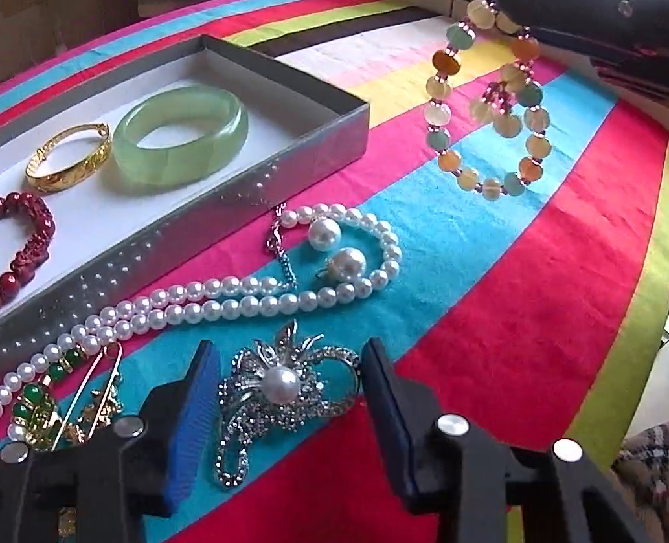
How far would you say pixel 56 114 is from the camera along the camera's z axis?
0.208 m

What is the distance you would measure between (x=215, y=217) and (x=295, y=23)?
0.315 m

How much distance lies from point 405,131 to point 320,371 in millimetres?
160

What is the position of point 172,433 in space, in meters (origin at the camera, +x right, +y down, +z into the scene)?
(-0.033, 0.034, 0.074)

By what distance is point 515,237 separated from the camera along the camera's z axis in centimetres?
17.9

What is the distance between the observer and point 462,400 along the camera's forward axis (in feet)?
0.427

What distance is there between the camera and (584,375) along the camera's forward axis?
0.136 meters

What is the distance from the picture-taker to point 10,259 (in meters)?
0.152

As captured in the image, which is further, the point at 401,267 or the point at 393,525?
the point at 401,267

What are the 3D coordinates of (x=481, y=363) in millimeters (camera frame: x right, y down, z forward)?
(55, 34, 139)

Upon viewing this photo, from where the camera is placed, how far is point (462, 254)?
0.561 ft

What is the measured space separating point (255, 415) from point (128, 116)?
17.9 cm

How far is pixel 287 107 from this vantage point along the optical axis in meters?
0.225

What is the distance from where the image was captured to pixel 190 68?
0.855 feet

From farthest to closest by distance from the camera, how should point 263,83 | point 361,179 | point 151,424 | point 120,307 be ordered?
point 263,83 → point 361,179 → point 120,307 → point 151,424

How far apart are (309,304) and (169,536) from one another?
0.096 metres

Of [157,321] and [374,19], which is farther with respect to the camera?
[374,19]

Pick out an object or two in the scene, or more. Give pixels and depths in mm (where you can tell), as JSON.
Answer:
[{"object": "gold bangle", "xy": [70, 158]}, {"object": "striped cloth", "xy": [520, 313], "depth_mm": 153}, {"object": "pearl necklace", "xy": [228, 297]}, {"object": "grey tray", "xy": [190, 232], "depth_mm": 150}, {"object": "multicoloured bead bracelet", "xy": [487, 106]}, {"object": "silver pearl brooch", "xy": [283, 384], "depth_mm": 118}]
